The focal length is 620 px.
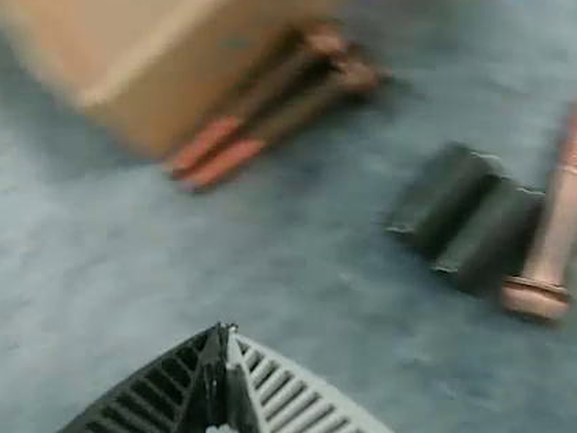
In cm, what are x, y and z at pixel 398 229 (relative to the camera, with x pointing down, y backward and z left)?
(0.4, -20.2, -3.5)

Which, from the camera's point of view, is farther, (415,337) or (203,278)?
(203,278)

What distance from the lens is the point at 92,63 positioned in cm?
25.5

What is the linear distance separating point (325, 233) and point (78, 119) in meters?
0.116

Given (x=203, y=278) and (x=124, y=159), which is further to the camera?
(x=124, y=159)

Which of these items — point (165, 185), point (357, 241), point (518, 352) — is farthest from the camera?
point (165, 185)

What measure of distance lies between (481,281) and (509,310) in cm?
1.2

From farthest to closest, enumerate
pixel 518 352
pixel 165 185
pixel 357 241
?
pixel 165 185, pixel 357 241, pixel 518 352

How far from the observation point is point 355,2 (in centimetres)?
23.3

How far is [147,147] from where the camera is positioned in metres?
0.218

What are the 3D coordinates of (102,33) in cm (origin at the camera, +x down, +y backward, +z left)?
(-7.6, -25.8, 7.7)

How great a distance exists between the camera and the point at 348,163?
222 mm

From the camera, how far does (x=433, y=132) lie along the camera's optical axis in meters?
0.217

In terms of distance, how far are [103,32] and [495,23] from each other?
0.501ft

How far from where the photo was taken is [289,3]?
0.676 feet

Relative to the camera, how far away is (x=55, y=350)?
0.229 metres

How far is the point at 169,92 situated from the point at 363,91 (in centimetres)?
7.0

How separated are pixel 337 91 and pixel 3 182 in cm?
14.3

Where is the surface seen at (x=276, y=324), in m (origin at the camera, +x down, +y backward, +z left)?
(0.037, -0.213, 0.004)

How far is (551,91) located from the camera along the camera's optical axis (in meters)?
0.212

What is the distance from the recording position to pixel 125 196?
0.785 ft

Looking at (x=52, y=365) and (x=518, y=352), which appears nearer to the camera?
(x=518, y=352)

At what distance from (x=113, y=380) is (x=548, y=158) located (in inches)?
6.62
